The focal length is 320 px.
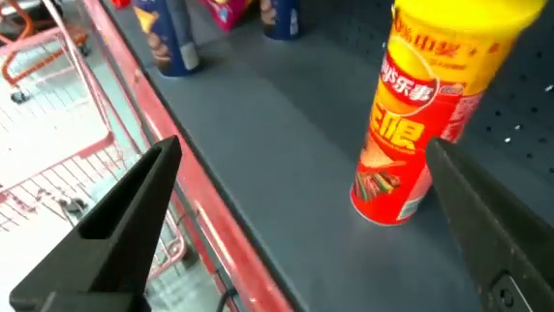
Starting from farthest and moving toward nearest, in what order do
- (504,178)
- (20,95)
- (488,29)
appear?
(20,95), (504,178), (488,29)

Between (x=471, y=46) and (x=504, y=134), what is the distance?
0.26 meters

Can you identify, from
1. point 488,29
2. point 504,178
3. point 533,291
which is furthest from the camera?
point 504,178

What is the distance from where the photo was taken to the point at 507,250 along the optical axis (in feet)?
0.26

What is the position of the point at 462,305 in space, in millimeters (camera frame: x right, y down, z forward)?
(154, 124, 260)

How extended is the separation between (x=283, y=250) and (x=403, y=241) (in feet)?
0.37

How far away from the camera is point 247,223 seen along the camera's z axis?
1.024 ft

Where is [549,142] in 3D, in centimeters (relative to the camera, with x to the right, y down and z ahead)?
(27.7, -1.3, 32.0)

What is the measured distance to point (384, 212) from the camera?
288 millimetres

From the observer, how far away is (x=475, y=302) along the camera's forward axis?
0.26 m

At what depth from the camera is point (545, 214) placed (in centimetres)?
31.3

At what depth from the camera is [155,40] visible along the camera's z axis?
0.42 meters

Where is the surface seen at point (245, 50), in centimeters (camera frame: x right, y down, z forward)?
(-4.9, -16.8, 51.2)

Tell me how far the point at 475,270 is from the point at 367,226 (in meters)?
0.22

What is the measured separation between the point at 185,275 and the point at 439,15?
1.23m

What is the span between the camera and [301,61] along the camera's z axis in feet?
1.61

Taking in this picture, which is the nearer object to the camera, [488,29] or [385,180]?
[488,29]

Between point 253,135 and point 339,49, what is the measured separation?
0.751 ft

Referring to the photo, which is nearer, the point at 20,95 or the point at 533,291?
the point at 533,291

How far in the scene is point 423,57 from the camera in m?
0.17

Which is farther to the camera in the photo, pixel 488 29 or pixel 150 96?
pixel 150 96

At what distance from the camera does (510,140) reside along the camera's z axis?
35.0cm
